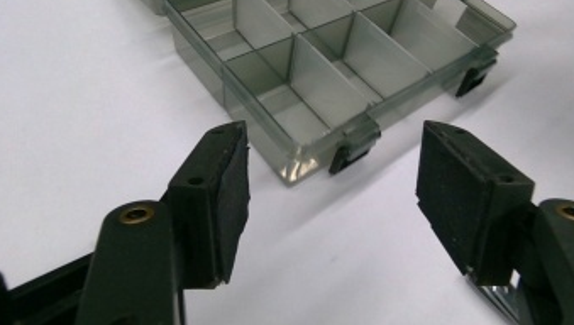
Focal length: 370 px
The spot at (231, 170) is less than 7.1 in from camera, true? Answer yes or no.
Yes
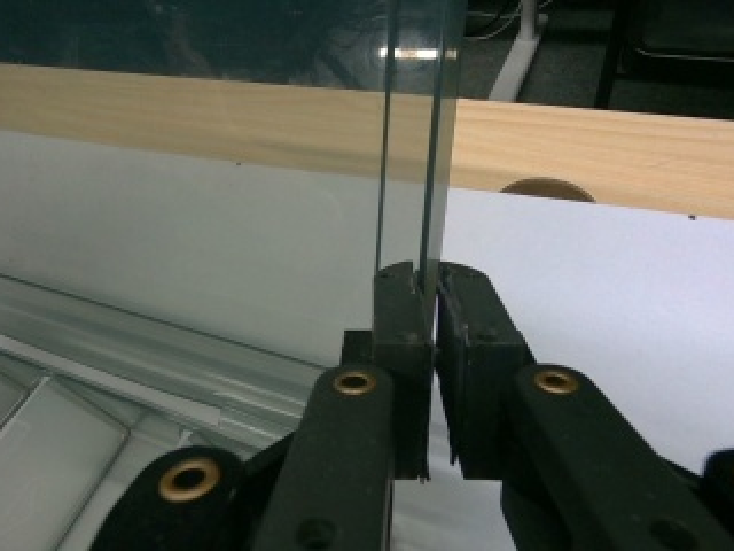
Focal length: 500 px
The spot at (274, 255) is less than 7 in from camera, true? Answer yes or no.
Yes
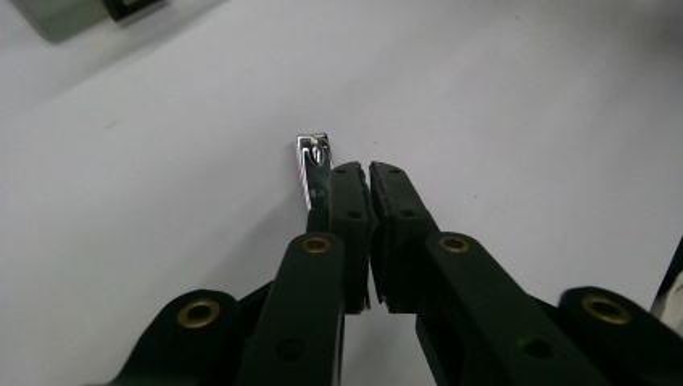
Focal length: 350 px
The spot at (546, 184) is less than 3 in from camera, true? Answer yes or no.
No
